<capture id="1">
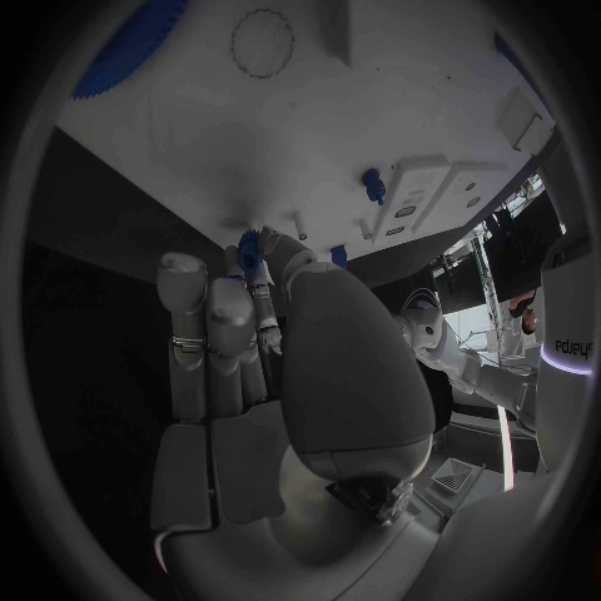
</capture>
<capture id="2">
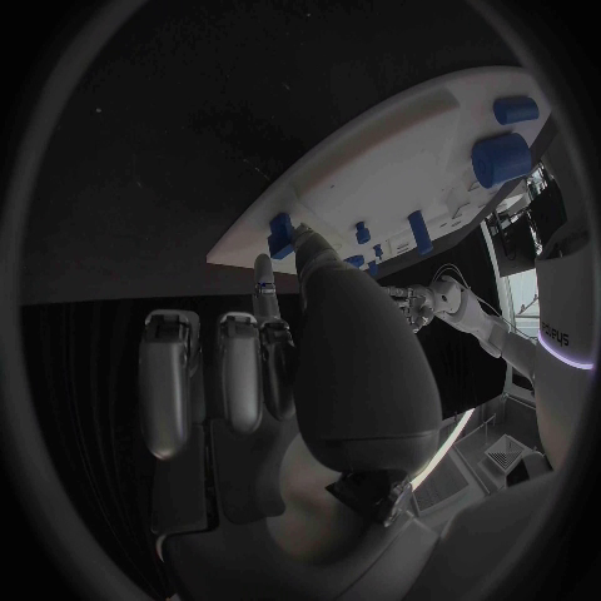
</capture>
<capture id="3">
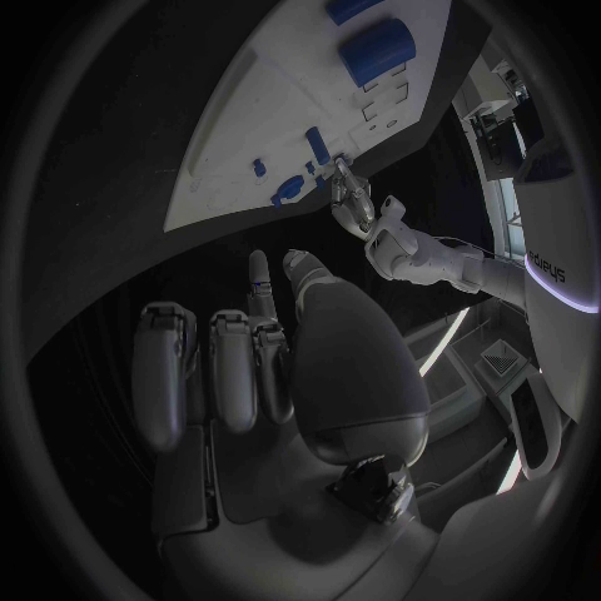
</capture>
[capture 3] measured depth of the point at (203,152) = 11.2 cm
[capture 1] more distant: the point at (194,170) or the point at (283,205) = the point at (283,205)
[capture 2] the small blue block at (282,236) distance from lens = 12.7 cm
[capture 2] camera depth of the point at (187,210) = 10.3 cm
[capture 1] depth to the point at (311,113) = 6.3 cm
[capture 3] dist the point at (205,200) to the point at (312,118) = 16.6 cm
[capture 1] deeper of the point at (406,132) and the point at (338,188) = the point at (338,188)
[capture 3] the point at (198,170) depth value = 12.7 cm
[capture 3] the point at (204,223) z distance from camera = 27.8 cm
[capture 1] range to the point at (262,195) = 10.5 cm
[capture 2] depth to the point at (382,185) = 10.3 cm
